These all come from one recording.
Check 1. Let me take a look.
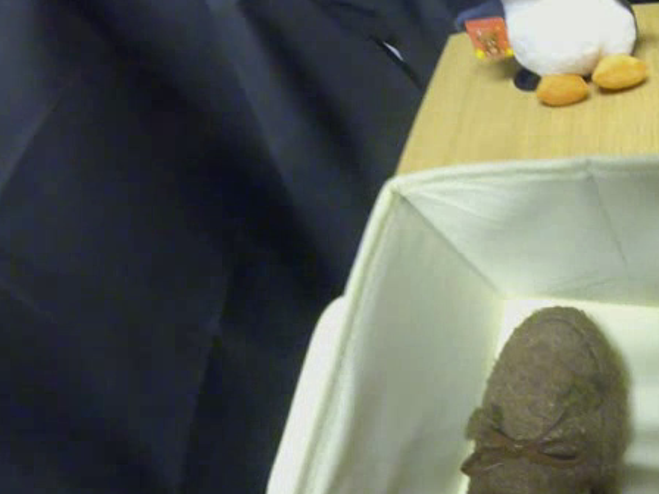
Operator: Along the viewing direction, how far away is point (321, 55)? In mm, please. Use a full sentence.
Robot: Point (321, 55) sits 818 mm from the camera.
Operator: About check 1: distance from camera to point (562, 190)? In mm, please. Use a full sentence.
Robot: As far as I can tell, point (562, 190) is 179 mm from the camera.
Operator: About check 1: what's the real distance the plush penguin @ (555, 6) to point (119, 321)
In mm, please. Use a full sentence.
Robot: The direct distance between the plush penguin @ (555, 6) and point (119, 321) works out to 659 mm.
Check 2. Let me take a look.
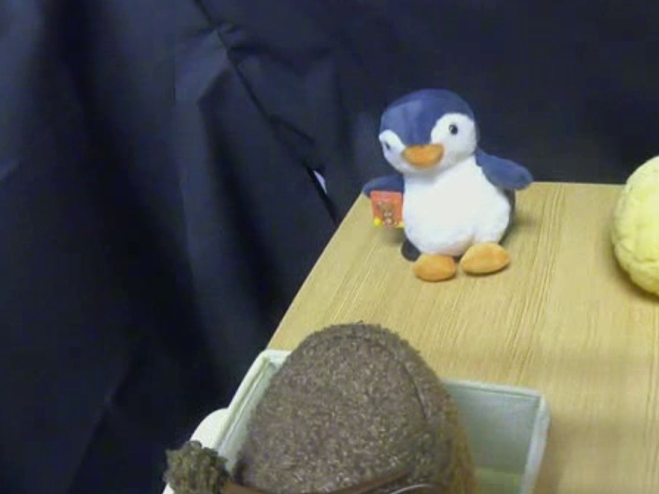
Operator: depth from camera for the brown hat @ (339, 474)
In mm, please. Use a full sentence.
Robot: In camera coordinates, the brown hat @ (339, 474) has a depth of 118 mm.
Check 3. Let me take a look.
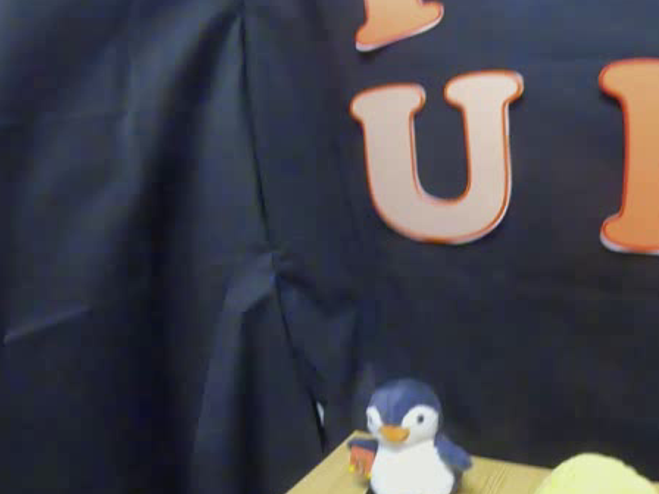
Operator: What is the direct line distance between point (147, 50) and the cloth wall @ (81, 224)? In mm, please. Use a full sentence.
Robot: As the crow flies, point (147, 50) to the cloth wall @ (81, 224) is 454 mm.
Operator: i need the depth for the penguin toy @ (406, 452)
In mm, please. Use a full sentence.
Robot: Relative to the camera, the penguin toy @ (406, 452) sits at a depth of 585 mm.
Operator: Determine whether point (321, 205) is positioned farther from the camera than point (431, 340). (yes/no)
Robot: Yes.
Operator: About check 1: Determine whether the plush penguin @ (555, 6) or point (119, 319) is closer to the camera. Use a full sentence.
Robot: The nearer to the camera, of the plush penguin @ (555, 6) and point (119, 319), is the plush penguin @ (555, 6).
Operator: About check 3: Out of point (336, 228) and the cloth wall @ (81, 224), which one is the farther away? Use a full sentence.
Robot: Depth comparison of point (336, 228) and the cloth wall @ (81, 224): the farther is point (336, 228).
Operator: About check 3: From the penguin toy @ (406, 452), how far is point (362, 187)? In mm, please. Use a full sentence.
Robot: The penguin toy @ (406, 452) and point (362, 187) sit about 569 mm from each other.
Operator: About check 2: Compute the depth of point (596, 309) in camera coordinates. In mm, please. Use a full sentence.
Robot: The camera is separated from point (596, 309) by 416 mm.
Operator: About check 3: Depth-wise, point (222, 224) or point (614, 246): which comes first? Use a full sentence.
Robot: Of point (222, 224) and point (614, 246), the shallower in depth is point (614, 246).
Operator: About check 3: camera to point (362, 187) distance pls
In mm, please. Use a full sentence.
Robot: Point (362, 187) is at a depth of 937 mm.
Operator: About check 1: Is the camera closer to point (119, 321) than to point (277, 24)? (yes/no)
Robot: Yes.
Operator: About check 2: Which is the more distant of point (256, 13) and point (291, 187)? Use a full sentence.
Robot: Of point (256, 13) and point (291, 187), the more distant from the viewpoint is point (291, 187).
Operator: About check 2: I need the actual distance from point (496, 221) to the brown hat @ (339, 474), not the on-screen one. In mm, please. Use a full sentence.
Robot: The segment joining point (496, 221) and the brown hat @ (339, 474) has a length of 434 mm.
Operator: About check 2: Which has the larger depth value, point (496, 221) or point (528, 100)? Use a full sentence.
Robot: For point (496, 221) versus point (528, 100), the deeper object is point (528, 100).
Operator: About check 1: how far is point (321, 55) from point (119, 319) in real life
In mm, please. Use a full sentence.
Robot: As the crow flies, point (119, 319) to point (321, 55) is 596 mm.
